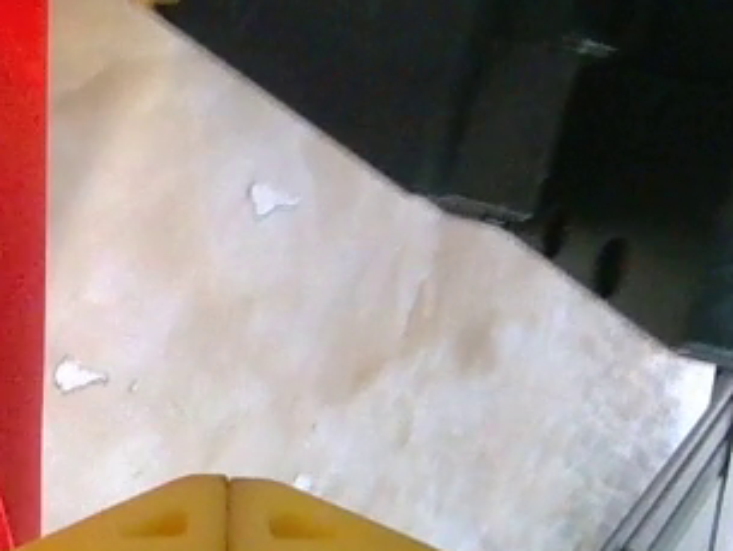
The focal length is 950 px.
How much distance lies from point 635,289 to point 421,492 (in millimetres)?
191

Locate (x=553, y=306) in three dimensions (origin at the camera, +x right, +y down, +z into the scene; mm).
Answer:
(62, 10, 334)

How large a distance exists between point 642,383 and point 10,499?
36.5 cm

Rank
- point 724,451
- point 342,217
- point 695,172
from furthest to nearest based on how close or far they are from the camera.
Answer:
point 724,451 → point 342,217 → point 695,172

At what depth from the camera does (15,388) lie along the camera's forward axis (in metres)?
0.136

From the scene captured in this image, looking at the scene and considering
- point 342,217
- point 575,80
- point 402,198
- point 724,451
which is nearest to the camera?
point 575,80

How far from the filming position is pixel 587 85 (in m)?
0.109

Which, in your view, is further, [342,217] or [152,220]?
[342,217]

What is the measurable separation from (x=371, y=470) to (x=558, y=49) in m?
0.159

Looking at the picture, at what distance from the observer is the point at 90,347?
15.0 cm

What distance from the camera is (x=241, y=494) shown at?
0.088m

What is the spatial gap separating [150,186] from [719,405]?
54.6 centimetres

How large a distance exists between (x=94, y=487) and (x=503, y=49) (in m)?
0.101

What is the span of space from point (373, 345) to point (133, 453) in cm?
8.0

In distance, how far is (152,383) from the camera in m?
0.166

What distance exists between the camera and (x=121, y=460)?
0.164 metres

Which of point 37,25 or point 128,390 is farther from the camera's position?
point 128,390

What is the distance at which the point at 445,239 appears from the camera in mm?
251

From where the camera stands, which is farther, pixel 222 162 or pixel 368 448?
pixel 368 448

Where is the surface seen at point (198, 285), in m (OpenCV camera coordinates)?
(-0.030, 0.002, 0.170)

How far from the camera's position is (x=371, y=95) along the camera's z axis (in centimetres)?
9.9

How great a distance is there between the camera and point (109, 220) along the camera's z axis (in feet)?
0.482

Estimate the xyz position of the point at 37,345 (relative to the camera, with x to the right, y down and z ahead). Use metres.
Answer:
(-0.050, 0.011, 0.140)
